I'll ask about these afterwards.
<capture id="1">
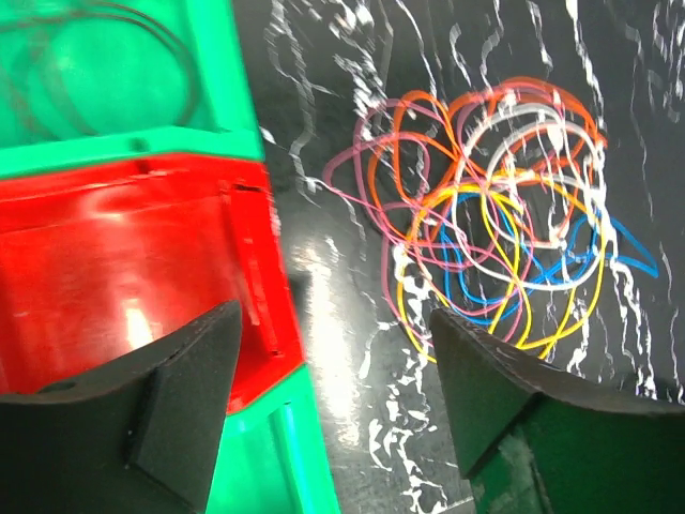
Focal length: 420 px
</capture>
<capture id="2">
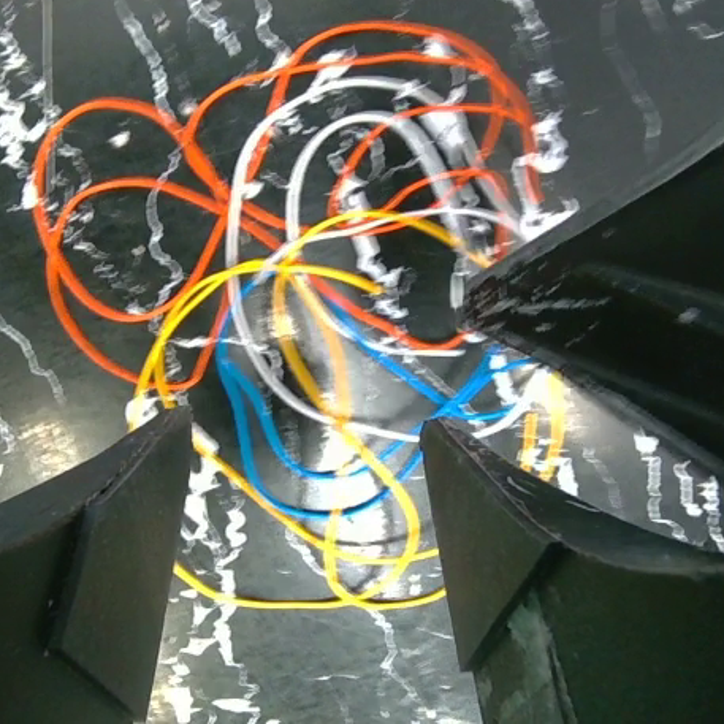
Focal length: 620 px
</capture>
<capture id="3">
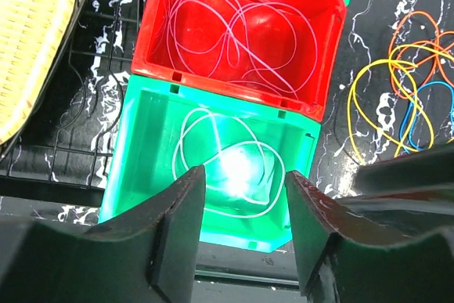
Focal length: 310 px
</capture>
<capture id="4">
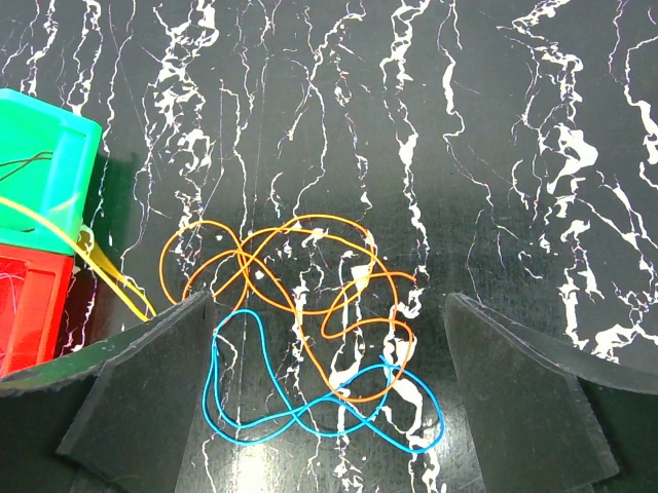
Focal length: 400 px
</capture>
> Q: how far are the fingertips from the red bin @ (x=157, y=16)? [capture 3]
roughly 157 millimeters
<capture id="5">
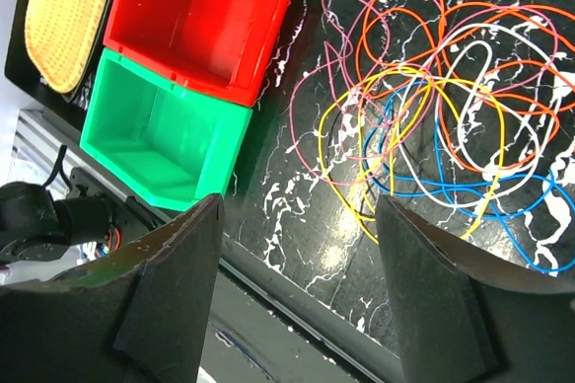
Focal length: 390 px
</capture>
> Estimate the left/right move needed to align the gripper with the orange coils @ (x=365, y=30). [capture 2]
right 18 millimeters
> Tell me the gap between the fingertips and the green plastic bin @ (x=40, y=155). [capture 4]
roughly 381 millimeters
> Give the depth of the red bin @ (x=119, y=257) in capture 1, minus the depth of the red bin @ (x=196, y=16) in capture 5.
-198 millimeters
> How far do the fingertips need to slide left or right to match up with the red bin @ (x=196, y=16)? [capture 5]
left 121 millimeters
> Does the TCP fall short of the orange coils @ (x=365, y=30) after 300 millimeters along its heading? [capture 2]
no
